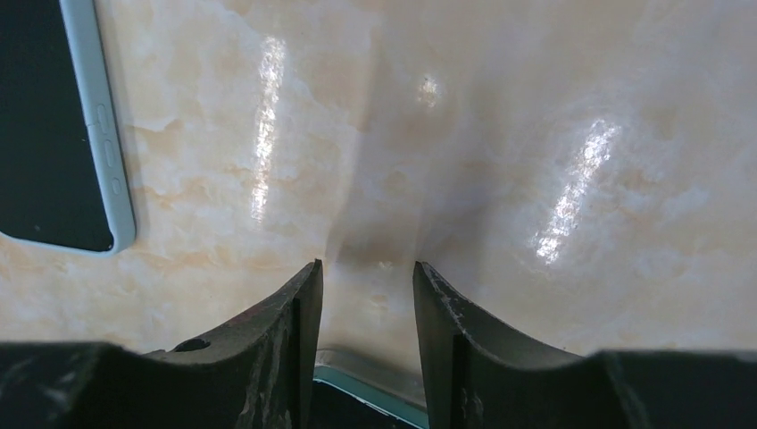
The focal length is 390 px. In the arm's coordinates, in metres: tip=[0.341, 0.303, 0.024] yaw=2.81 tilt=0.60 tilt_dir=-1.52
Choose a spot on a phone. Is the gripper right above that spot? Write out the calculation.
Phone: pixel (67, 212)
Where the gripper would land: (373, 262)
Gap right in the image ≈ -0.136 m
Gap up in the image ≈ 0.014 m
Image right, in the arm's axes = (cos(yaw), sin(yaw)) = (cos(2.81), sin(2.81)) = (-0.946, 0.326)
Image up, in the arm's axes = (-sin(yaw), cos(yaw)) = (-0.326, -0.946)
Move = gap right × image right + gap up × image up = -0.136 × (-0.946, 0.326) + 0.014 × (-0.326, -0.946) = (0.124, -0.058) m
Goal = tip + move = (0.341, 0.303) + (0.124, -0.058) = (0.465, 0.245) m
Distance to move = √(0.124² + (-0.058)²) = 0.137 m
Lined up (within 0.02 m)? 0.137 ≥ 0.02, so no
